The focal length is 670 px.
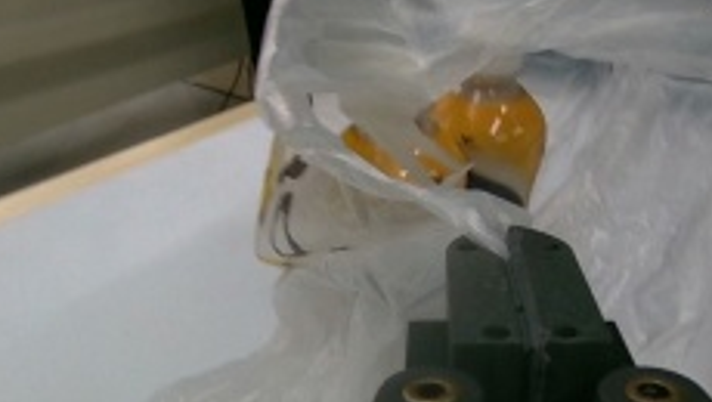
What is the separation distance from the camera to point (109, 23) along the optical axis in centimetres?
175.7

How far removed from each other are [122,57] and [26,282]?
149.0cm

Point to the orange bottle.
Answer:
(487,134)

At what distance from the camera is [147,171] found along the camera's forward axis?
0.550m

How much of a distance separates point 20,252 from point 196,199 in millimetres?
118

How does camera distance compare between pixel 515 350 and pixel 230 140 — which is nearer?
pixel 515 350

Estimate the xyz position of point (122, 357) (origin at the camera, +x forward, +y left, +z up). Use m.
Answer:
(0.370, 0.123, -0.084)

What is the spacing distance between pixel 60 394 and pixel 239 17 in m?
1.848

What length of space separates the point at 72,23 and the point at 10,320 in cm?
144.8

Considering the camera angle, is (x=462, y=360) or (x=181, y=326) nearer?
(x=462, y=360)

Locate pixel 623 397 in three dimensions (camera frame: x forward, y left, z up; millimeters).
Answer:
(67, -28, -21)

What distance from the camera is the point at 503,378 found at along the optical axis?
7.9cm

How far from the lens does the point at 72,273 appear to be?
1.427 feet

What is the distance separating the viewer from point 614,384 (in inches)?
2.74

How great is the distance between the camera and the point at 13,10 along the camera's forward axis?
1.571 m

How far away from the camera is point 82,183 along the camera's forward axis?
533mm

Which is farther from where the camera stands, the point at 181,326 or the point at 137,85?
the point at 137,85

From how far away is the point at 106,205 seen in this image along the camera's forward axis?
0.505m
